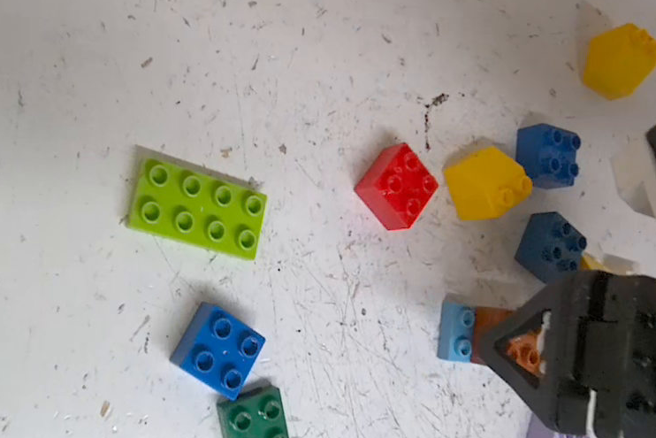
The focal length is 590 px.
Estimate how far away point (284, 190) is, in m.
0.307
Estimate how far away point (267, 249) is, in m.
0.304
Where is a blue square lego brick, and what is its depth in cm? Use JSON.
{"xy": [221, 347], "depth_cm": 27.3}
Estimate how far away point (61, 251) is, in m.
0.262
